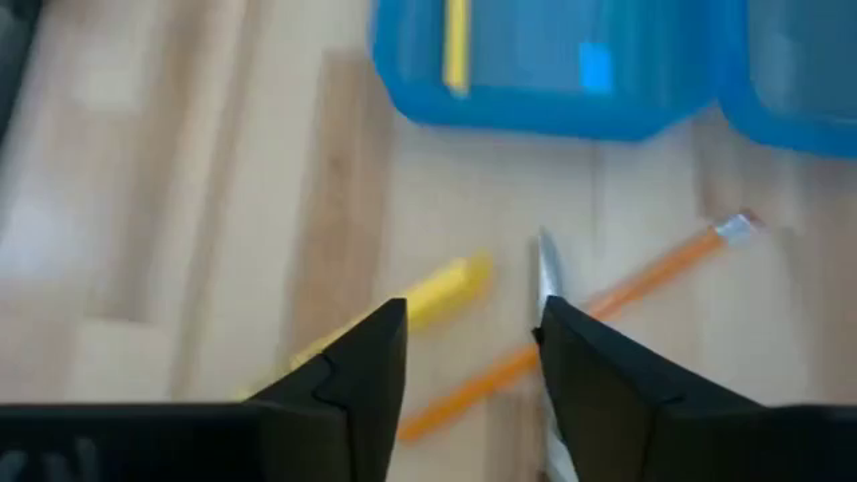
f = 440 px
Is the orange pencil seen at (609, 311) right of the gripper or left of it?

right

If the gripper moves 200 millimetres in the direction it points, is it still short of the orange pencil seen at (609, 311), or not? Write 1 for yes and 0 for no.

0

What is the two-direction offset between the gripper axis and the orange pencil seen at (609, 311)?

right 64 millimetres; down 36 millimetres

